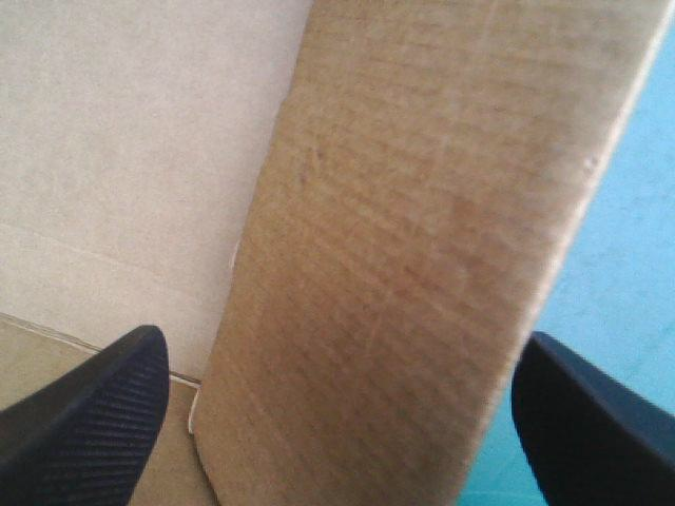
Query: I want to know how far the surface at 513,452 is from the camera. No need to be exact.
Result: 0.21 metres.
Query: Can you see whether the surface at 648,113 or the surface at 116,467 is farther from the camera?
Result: The surface at 648,113.
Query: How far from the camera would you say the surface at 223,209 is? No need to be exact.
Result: 0.20 metres.
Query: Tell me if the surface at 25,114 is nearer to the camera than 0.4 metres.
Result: Yes.
